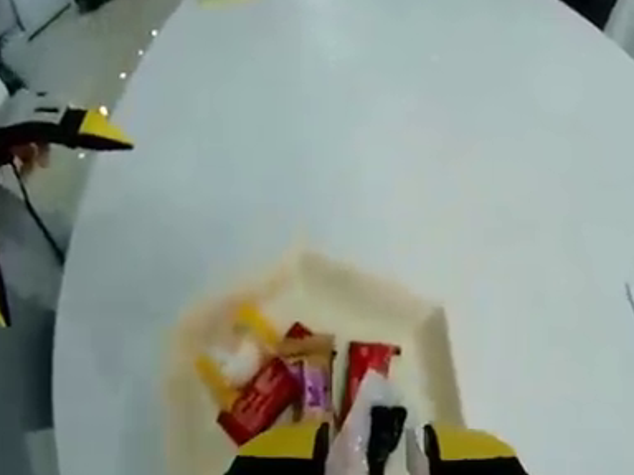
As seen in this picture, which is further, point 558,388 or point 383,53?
point 383,53

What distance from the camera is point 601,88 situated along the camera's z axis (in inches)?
18.12

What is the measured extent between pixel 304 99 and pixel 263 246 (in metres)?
0.21

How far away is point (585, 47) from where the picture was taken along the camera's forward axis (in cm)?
57.0

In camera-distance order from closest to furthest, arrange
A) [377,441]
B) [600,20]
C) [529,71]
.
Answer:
[377,441]
[529,71]
[600,20]

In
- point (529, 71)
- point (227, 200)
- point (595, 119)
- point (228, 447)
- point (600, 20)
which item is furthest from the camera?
point (600, 20)

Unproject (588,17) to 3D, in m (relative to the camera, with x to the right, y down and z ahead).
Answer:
(1.816, -1.706, 1.579)

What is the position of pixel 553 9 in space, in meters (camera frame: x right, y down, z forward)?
(0.671, -0.745, 0.724)

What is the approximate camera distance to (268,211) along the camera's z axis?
0.32 meters

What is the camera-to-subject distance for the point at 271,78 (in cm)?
45.2

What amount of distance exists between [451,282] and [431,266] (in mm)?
22

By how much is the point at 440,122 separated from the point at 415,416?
32.3 cm

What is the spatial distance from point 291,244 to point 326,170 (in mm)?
90

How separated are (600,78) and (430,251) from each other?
608mm

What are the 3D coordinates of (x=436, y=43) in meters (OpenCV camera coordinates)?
(0.184, -0.335, 0.504)

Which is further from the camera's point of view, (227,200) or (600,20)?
(600,20)

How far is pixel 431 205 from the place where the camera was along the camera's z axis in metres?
0.32

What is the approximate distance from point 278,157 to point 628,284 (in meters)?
0.40

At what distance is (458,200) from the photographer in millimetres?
318

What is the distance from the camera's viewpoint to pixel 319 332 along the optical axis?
25.2 centimetres

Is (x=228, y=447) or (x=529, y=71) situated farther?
(x=529, y=71)

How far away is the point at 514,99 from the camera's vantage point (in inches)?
16.31

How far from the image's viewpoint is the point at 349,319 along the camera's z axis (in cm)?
25.5
